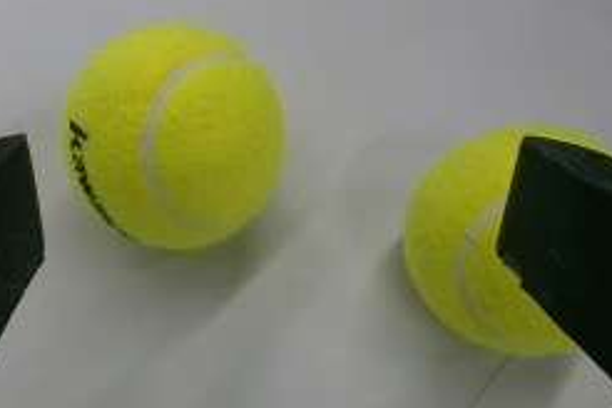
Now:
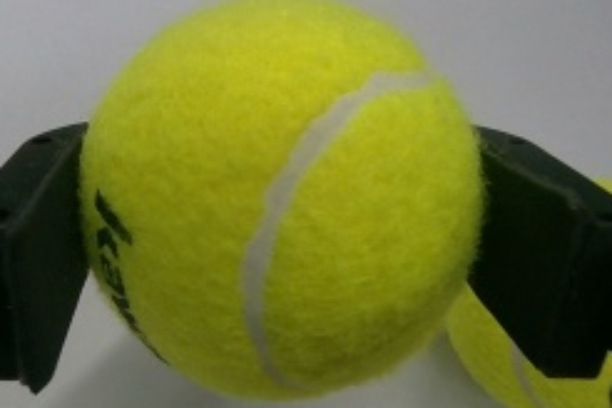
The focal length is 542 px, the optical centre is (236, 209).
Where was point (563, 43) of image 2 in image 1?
[537, 23]
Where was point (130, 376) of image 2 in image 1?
[121, 308]
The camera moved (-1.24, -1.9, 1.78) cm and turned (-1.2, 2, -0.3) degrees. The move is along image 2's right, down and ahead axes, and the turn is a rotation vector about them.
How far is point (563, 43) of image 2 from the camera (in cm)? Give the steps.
In image 1: (537, 23)
Lens distortion: small
With the camera's turn undone = (537, 23) rotated by (1.2, -2, 0.3) degrees = (516, 15)
Parallax in x = 516 - 563 = -47 px
Pixels from centre = 516 - 236 = 280 px
Depth = (focal length × move right - pixels from centre × move ahead) / parallax = (542 × (-1.24) - 280 × 1.78) / (-47) = (-672.08 - 498.4) / (-47) = -1170.48 / (-47) = 24.9 cm
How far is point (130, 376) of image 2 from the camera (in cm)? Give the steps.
In image 1: (121, 308)
Lens distortion: small
With the camera's turn undone = (121, 308) rotated by (1.2, -2, 0.3) degrees = (101, 296)
Parallax in y = 296 - 376 = -80 px
Pixels from centre = 296 - 209 = 87 px
Depth = (focal length × move down - pixels from centre × move ahead) / parallax = (542 × (-1.9) - 87 × 1.78) / (-80) = (-1029.8 - 154.86) / (-80) = -1184.66 / (-80) = 14.8 cm
